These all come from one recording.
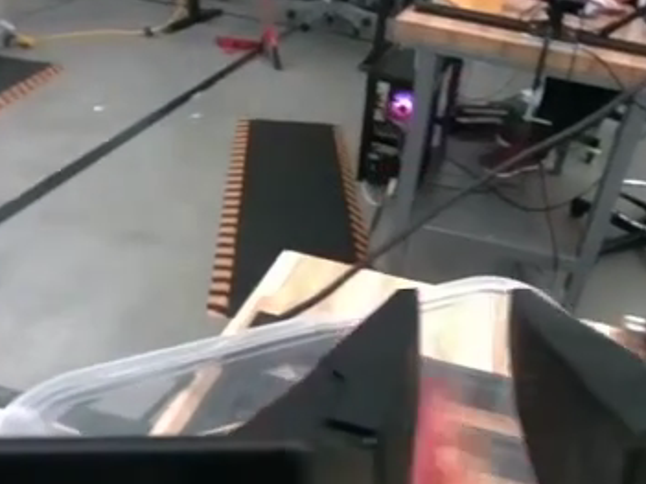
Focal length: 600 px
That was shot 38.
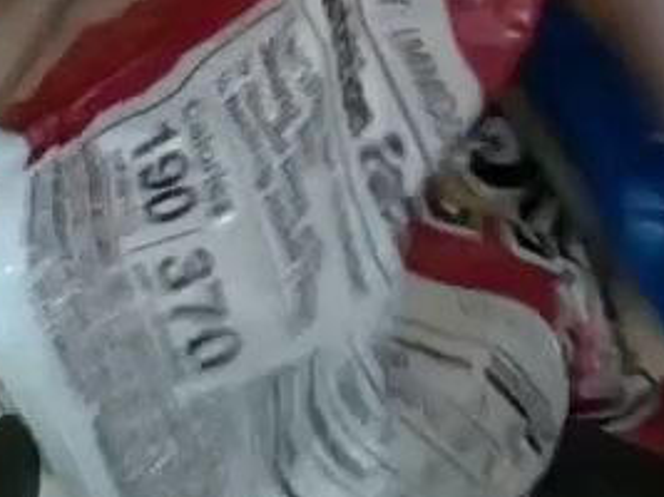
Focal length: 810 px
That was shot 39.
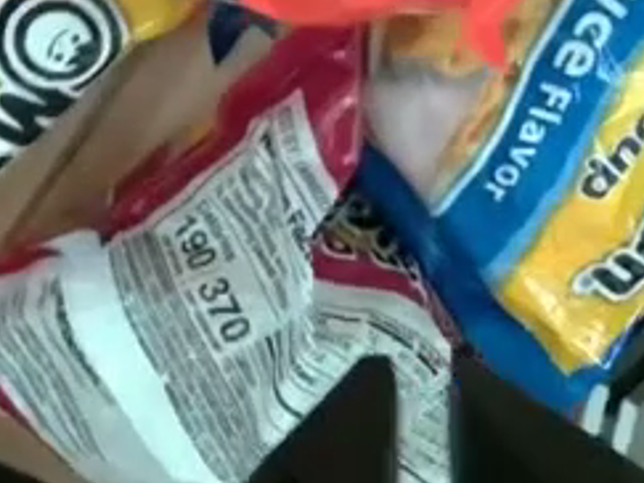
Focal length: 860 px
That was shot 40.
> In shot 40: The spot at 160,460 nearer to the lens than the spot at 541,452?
nope
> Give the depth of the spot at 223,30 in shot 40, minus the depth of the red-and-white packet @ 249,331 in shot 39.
0.07 m
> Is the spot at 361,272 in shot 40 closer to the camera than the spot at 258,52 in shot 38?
yep
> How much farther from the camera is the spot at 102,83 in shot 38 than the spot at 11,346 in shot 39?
3.15 m
